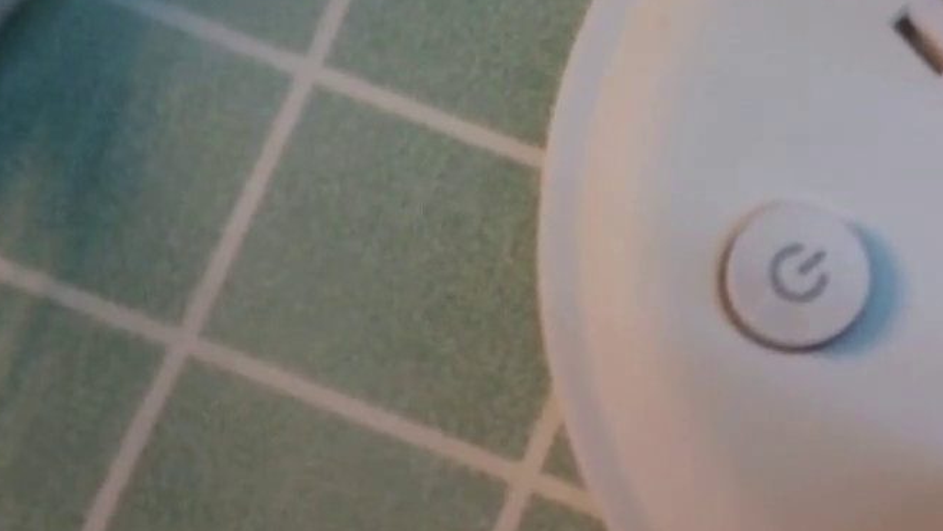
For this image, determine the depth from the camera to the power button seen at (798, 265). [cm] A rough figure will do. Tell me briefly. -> Looks like 13 centimeters.
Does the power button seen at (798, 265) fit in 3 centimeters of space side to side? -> Yes
